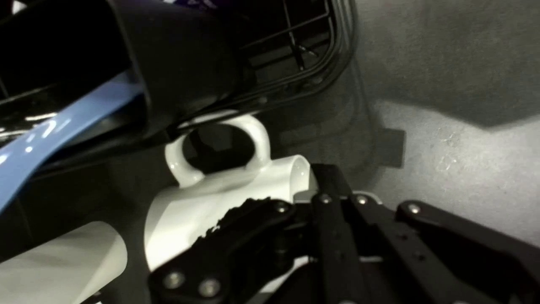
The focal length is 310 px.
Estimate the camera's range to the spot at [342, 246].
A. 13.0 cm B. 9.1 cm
B
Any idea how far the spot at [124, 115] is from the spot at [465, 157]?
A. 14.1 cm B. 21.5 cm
B
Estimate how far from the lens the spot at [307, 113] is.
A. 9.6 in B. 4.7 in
A
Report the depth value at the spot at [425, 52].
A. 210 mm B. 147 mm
A
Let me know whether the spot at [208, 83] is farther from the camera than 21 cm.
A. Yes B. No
B
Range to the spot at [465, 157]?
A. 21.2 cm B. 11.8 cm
A
